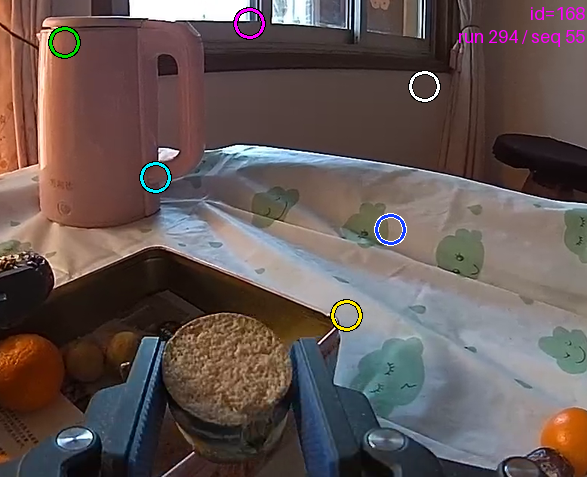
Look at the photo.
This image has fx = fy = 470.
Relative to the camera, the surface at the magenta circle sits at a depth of 1.405 meters.
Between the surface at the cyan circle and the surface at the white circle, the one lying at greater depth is the surface at the white circle.
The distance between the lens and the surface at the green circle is 0.374 meters.
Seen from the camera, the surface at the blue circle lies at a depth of 0.422 meters.
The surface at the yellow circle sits 0.320 meters from the camera.
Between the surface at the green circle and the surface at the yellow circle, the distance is 0.352 meters.
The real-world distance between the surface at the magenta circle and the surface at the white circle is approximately 1.024 meters.
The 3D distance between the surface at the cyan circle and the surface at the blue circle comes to 0.241 meters.
